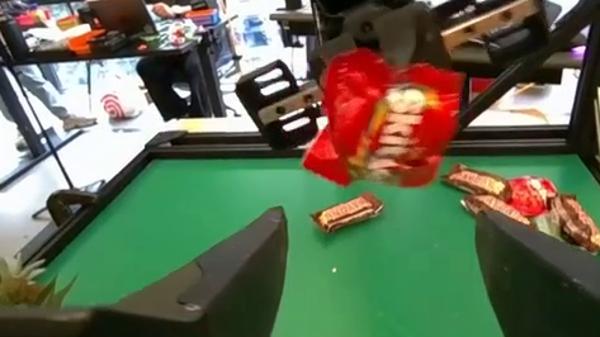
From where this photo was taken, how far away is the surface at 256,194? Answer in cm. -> about 62 centimeters
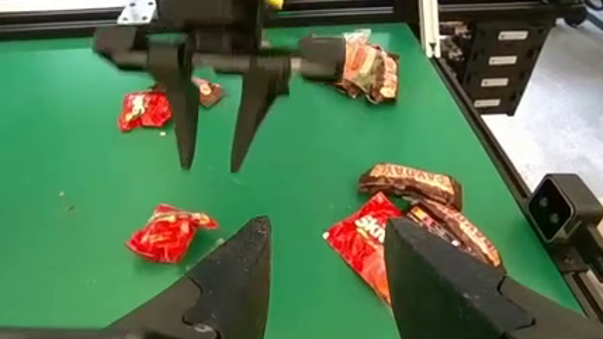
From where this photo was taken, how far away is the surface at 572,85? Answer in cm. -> about 215 centimeters
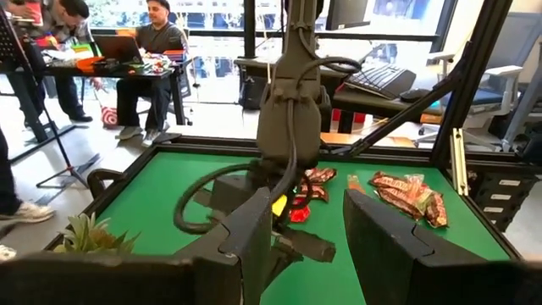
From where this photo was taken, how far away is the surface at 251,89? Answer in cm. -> about 301 centimeters
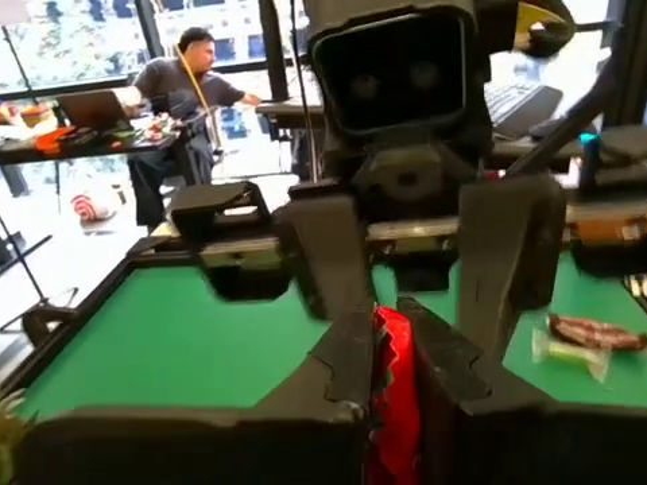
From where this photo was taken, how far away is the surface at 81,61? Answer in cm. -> about 310 centimeters
